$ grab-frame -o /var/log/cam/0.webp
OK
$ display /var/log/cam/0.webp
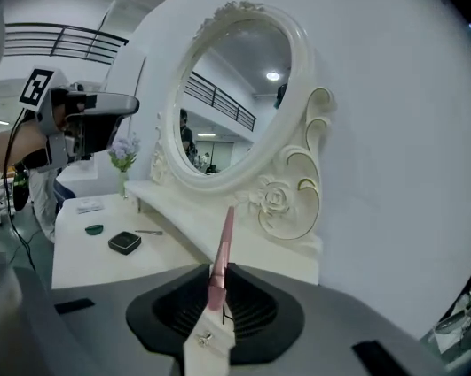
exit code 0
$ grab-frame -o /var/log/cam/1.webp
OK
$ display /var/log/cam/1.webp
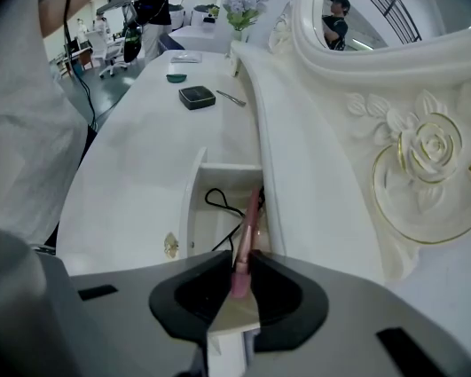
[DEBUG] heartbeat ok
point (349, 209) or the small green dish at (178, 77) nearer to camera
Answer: point (349, 209)
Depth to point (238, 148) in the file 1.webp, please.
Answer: 23.0 cm
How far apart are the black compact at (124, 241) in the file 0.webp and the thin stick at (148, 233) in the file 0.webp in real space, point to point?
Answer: 9.1 cm
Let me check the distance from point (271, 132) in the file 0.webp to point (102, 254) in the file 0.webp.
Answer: 46.2 cm
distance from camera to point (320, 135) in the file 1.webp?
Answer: 16.1 cm
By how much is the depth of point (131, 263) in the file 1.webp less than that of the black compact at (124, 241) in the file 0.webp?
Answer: 12.2 cm
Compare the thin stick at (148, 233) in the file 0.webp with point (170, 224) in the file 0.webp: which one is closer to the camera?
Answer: the thin stick at (148, 233) in the file 0.webp
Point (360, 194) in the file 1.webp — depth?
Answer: 13.0 cm
